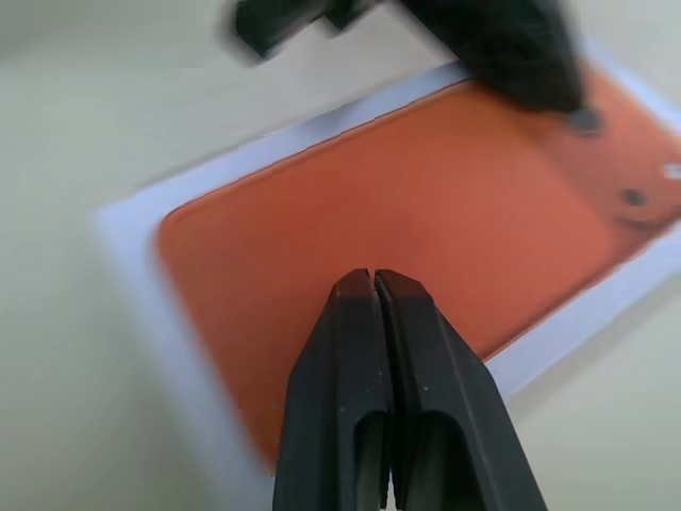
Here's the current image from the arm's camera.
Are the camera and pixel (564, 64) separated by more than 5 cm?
yes
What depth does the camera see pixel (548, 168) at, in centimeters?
12.3 cm
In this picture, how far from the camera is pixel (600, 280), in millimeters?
111 mm
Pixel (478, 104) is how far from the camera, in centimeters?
13.1 cm
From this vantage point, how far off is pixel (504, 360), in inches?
3.9 in
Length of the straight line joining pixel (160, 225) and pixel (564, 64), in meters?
0.121 m
